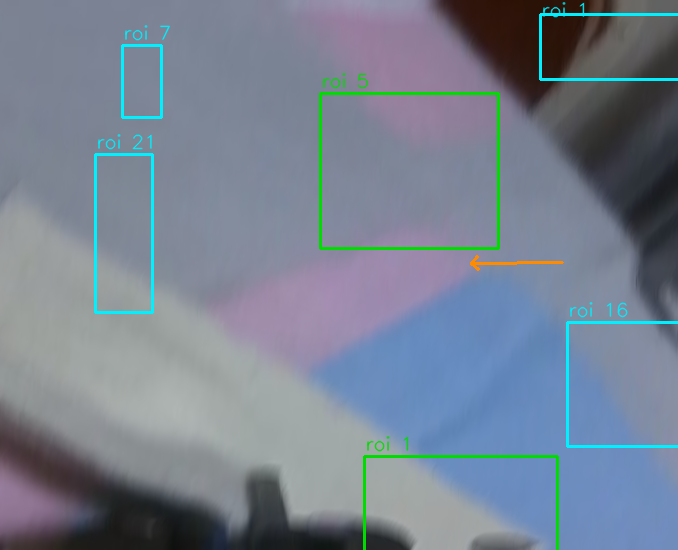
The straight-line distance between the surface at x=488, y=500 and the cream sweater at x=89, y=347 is 119 millimeters.
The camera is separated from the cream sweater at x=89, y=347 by 147 millimeters.
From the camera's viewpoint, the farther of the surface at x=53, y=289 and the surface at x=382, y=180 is the surface at x=382, y=180.
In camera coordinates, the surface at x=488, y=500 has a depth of 208 millimeters.
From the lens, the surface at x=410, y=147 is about 316 millimeters away.
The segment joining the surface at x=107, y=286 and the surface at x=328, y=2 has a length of 241 millimeters.
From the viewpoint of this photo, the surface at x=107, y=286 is 162 millimeters away.
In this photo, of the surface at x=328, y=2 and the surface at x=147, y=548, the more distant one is the surface at x=328, y=2.
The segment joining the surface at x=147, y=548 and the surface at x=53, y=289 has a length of 68 millimeters.
